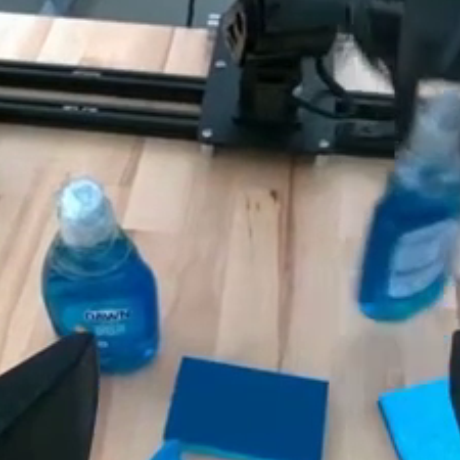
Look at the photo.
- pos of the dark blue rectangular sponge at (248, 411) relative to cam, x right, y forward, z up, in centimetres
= (1.9, 44.6, -10.8)
